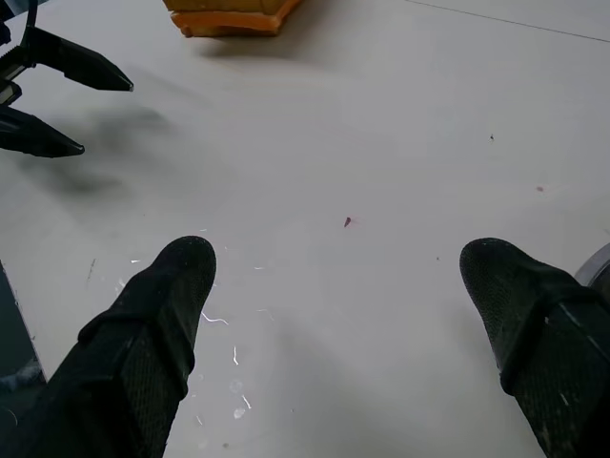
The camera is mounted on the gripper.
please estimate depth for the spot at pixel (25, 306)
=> Maybe 22.0cm.
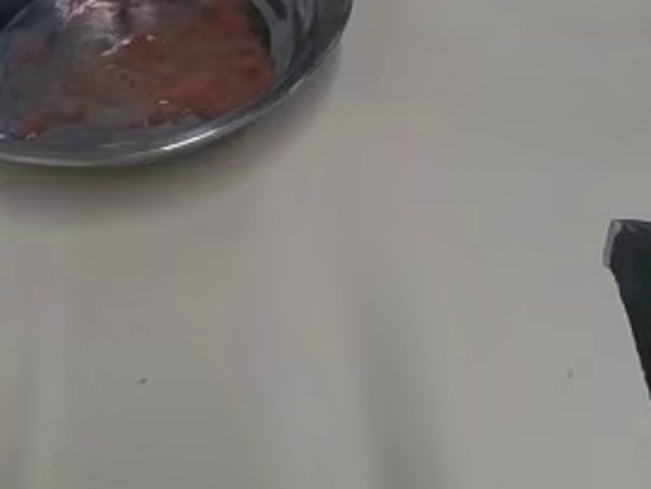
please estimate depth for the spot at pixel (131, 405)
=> Maybe 21.9cm.
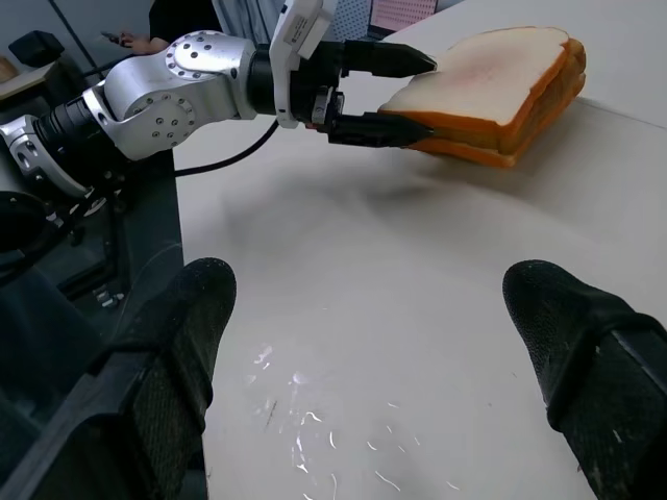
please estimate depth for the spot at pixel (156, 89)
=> Maybe 27.8cm.
